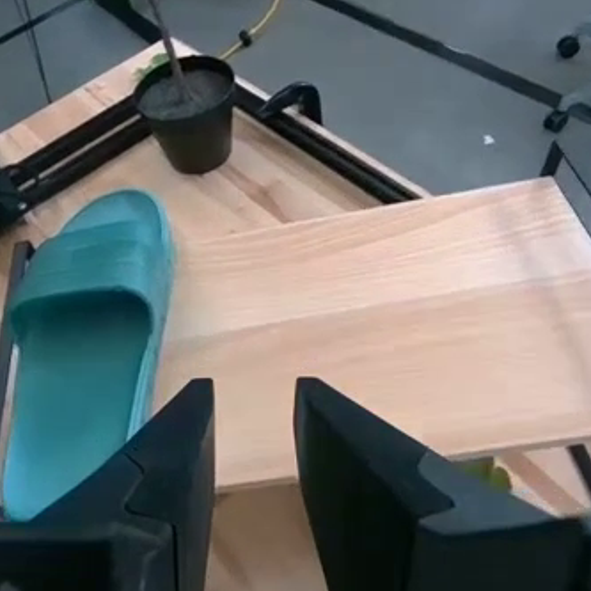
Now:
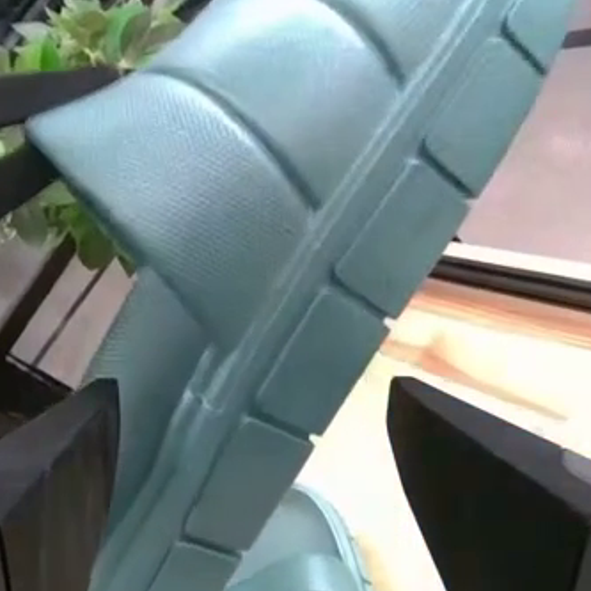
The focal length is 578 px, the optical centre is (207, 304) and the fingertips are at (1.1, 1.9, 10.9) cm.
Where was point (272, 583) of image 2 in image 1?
[107, 232]
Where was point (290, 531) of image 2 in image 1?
[130, 211]
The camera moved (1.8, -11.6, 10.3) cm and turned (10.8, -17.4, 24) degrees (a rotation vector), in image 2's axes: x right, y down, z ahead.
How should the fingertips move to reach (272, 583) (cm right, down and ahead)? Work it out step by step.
In image 1: (107, 232)
Lens distortion: small
With the camera's turn undone = (107, 232) rotated by (-10.8, 17.4, -24) degrees = (282, 349)
Parallax in y = 349 − 583 = -234 px
Pixels from centre = 349 − 304 = 45 px
Depth = (focal length × move down − pixels from centre × move ahead) / parallax = (578 × (-11.6) − 45 × 10.3) / (-234) = (-6704.8 − 463.5) / (-234) = -7168.3 / (-234) = 30.6 cm
Right of the camera = (x − centre x) × depth / focal length = (272 − 207) × 30.6 / 578 = 3.4 cm
Down from the camera = (y − centre y) × depth / focal length = (583 − 304) × 30.6 / 578 = 14.8 cm
From the fingertips = (right, down, depth) − fingertips = (3.4, 14.8, 30.6) − (1.1, 1.9, 10.9) = (2.3, 12.9, 19.7) cm
Between the fingers? no
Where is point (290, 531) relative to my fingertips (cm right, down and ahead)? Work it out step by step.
In image 1: (130, 211)
Lens distortion: small
With the camera's turn undone = (130, 211) rotated by (-10.8, 17.4, -24) degrees = (294, 321)
Parallax in y = 321 − 531 = -210 px
Pixels from centre = 321 − 304 = 17 px
Depth = (focal length × move down − pixels from centre × move ahead) / parallax = (578 × (-11.6) − 17 × 10.3) / (-210) = (-6704.8 − 175.1) / (-210) = -6879.9 / (-210) = 32.8 cm
Right of the camera = (x − centre x) × depth / focal length = (290 − 207) × 32.8 / 578 = 4.7 cm
Down from the camera = (y − centre y) × depth / focal length = (531 − 304) × 32.8 / 578 = 12.9 cm
From the fingertips = (right, down, depth) − fingertips = (4.7, 12.9, 32.8) − (1.1, 1.9, 10.9) = (3.6, 11.0, 21.9) cm
Between the fingers? no
